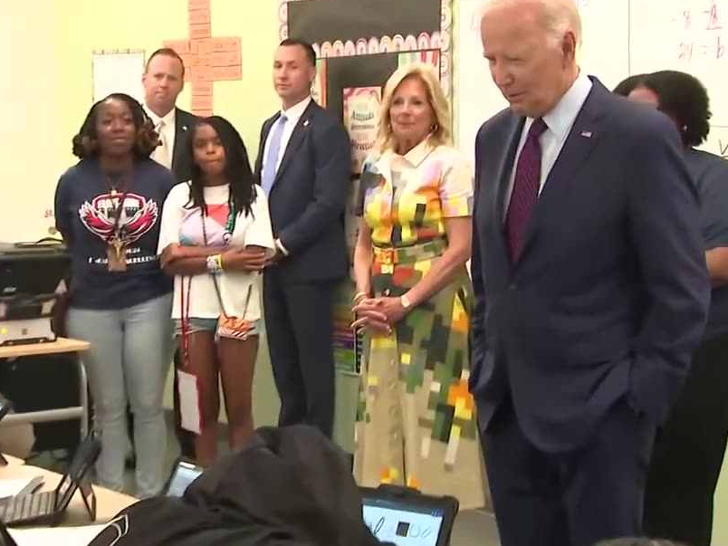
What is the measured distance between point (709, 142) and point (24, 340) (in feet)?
7.83

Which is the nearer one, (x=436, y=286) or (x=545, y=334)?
(x=545, y=334)

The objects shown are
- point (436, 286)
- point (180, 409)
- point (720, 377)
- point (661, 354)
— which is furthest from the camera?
point (180, 409)

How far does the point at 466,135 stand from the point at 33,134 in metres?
3.26

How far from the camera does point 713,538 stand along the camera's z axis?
4.00 meters

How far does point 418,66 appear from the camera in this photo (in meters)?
4.21

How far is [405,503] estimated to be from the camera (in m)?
2.48

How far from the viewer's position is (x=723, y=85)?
3820mm

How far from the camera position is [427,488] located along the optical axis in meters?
4.13

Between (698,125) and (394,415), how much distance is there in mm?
1483

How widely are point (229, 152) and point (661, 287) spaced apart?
266cm

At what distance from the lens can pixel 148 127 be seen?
15.4ft

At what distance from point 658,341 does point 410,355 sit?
1930mm

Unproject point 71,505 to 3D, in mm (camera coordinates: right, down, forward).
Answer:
(-636, 506, 2617)

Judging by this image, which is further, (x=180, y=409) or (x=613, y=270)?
(x=180, y=409)

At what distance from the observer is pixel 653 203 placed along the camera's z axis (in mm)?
2243

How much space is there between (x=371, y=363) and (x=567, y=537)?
6.19ft

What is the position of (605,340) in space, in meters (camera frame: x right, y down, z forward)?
(0.45, 0.13, 2.29)

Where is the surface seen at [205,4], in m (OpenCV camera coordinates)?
(-0.77, -1.30, 5.85)

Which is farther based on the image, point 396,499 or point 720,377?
point 720,377

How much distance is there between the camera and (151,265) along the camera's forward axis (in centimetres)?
461

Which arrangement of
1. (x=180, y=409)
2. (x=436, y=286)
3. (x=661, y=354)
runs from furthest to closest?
(x=180, y=409) → (x=436, y=286) → (x=661, y=354)

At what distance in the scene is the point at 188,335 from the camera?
4651 mm
